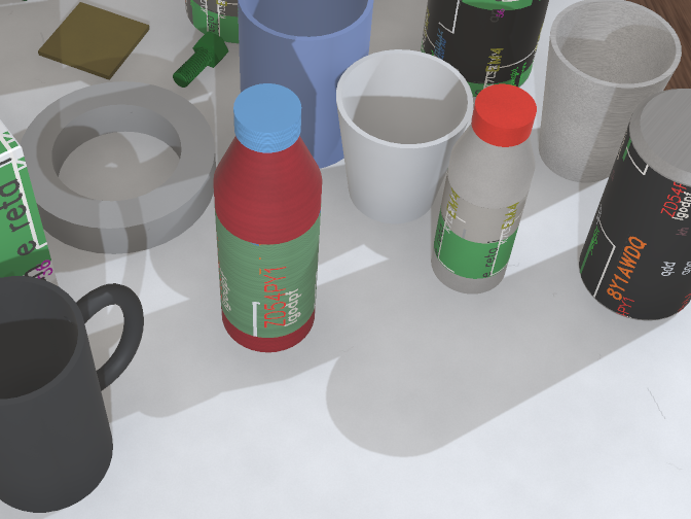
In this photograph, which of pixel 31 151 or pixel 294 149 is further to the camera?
pixel 31 151

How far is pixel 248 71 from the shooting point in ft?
2.115

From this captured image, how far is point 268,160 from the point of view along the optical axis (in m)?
0.502

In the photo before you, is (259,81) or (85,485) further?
(259,81)

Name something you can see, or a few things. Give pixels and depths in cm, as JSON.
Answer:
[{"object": "bolt", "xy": [202, 58], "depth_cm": 72.3}, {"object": "bottle", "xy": [267, 222], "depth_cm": 51.9}, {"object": "mug", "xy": [17, 357], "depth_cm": 54.7}, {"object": "cup", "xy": [592, 104], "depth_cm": 63.1}]

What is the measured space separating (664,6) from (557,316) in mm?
1606

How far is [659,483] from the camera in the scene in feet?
1.892

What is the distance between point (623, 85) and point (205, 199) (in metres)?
0.244

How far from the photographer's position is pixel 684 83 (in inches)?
77.58

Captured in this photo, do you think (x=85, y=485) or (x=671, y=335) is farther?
(x=671, y=335)

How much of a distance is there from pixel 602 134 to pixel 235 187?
0.796 ft

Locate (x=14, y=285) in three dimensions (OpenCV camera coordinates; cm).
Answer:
(-14.9, 1.2, 50.2)

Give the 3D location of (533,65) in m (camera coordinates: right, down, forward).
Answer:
(0.125, -0.129, 0.754)

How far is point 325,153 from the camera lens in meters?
0.681

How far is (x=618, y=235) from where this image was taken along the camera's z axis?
0.592 metres

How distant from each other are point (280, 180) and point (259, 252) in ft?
0.147

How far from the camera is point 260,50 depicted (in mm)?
621

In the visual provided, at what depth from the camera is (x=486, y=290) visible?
64.1 centimetres
